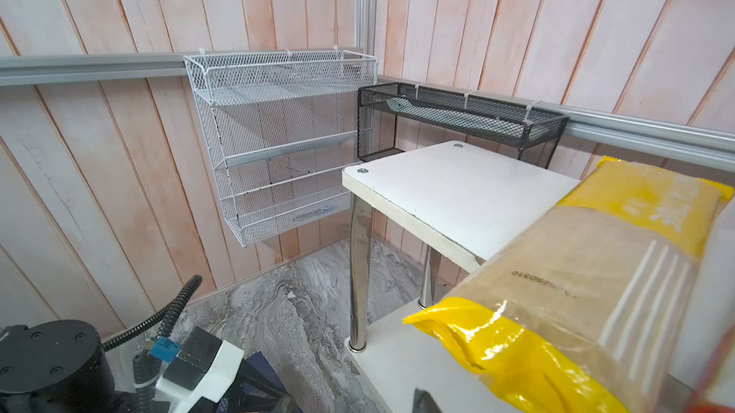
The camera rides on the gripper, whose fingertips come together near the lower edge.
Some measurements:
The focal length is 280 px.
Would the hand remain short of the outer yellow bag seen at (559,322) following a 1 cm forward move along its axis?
yes
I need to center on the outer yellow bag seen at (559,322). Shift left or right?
right
